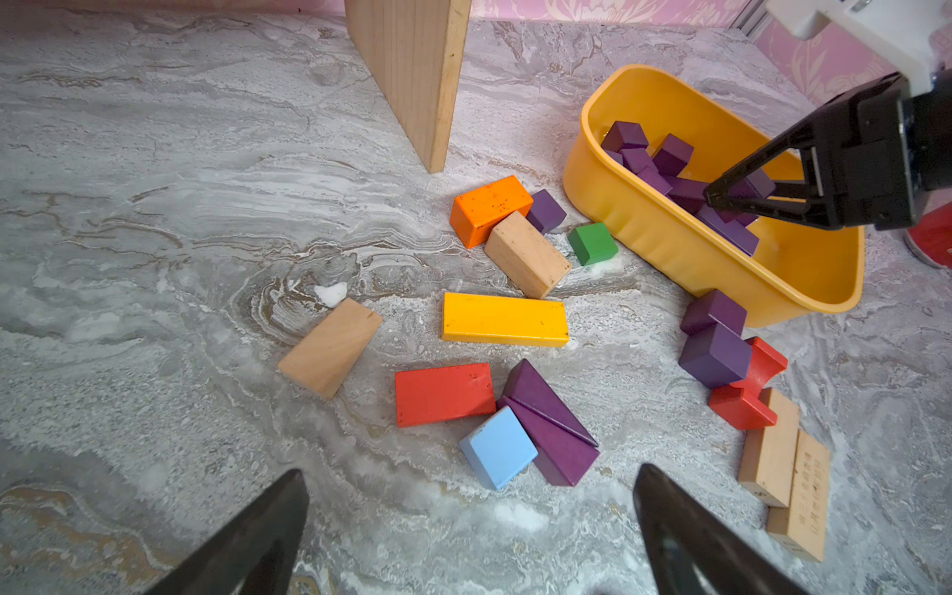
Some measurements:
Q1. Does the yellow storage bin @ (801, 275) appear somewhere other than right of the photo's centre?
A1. no

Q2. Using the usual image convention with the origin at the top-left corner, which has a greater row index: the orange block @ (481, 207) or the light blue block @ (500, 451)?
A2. the light blue block

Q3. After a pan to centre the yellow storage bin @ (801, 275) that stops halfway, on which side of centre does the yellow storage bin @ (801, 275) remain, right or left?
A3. right

